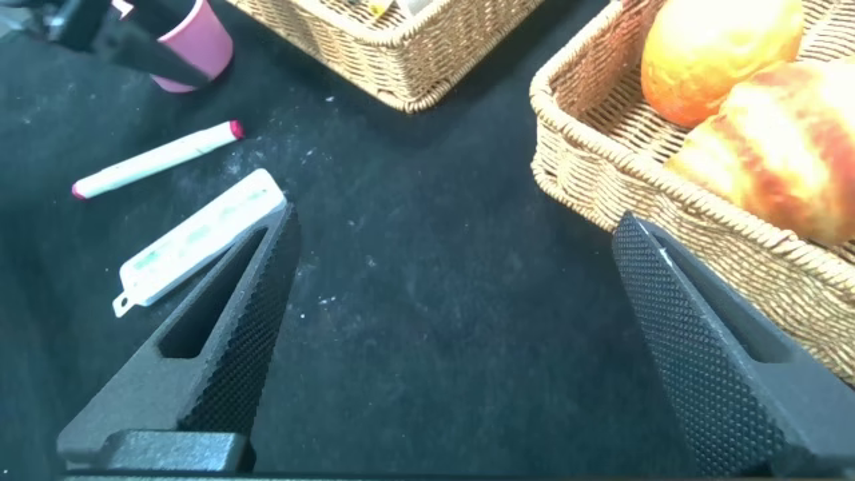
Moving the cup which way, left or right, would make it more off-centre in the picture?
left
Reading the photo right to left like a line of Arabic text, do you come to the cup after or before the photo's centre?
after
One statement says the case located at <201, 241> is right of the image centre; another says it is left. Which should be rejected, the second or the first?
the first
